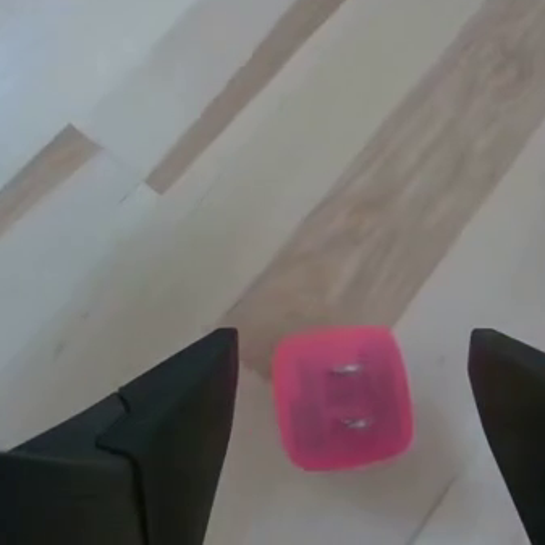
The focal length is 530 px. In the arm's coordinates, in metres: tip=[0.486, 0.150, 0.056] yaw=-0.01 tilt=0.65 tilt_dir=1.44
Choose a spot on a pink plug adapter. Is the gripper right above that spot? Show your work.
Pink plug adapter: at (338, 366)
Going straight down, the gripper lands at: (337, 358)
Error right in the picture ~ 0.001 m
Error up in the picture ~ -0.002 m
Picture right, in the arm's axes = (cos(yaw), sin(yaw)) = (cos(-0.01), sin(-0.01)) = (1.000, -0.010)
Picture up, in the arm's axes = (-sin(yaw), cos(yaw)) = (0.010, 1.000)
Move = error right * picture right + error up * picture up = 0.001 * (1.000, -0.010) + (-0.002) * (0.010, 1.000) = (0.001, -0.002) m
Target = tip + move = (0.486, 0.150) + (0.001, -0.002) = (0.487, 0.148) m
Distance to move = sqrt(0.001**2 + (-0.002)**2) = 0.002 m
Lined up (within 0.02 m)? 0.002 < 0.02, so yes
